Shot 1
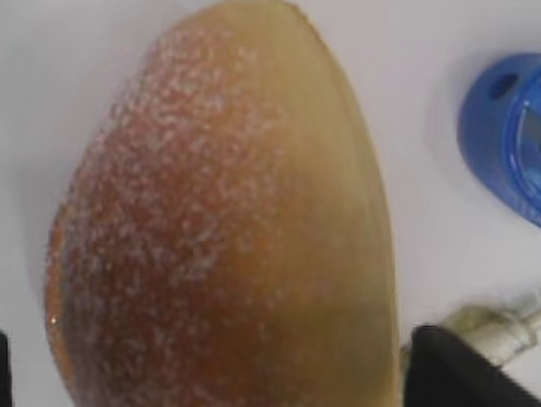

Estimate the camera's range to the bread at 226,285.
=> 10 cm.
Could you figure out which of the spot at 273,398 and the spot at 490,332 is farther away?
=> The spot at 490,332.
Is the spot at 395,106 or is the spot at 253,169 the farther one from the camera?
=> The spot at 395,106.
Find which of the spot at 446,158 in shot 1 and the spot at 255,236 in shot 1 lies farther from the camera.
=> The spot at 446,158 in shot 1.
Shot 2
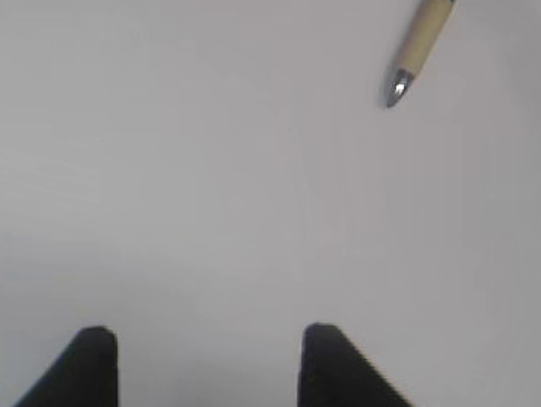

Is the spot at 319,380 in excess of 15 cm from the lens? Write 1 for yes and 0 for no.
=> 0
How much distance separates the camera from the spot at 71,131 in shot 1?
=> 15 cm.
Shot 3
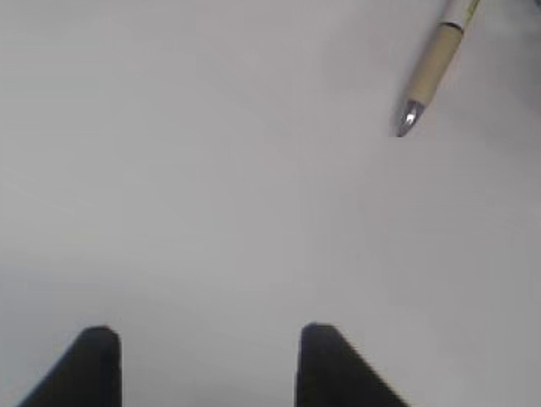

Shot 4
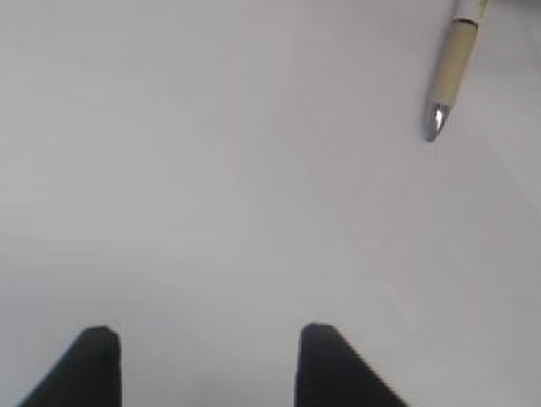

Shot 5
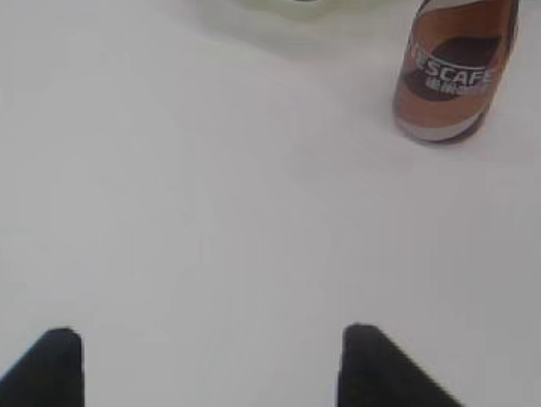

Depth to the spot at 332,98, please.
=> 50 cm.
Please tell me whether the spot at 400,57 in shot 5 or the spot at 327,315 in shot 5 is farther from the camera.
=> The spot at 400,57 in shot 5.
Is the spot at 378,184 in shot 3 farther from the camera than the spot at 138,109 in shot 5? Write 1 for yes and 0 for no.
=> 0
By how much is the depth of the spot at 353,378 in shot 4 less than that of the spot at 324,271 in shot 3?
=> 23 cm.
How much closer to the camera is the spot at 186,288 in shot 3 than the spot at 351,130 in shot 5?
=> 18 cm.
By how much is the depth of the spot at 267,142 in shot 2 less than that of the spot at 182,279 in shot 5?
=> 9 cm.
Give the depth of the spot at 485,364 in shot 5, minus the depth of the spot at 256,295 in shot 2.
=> 8 cm.
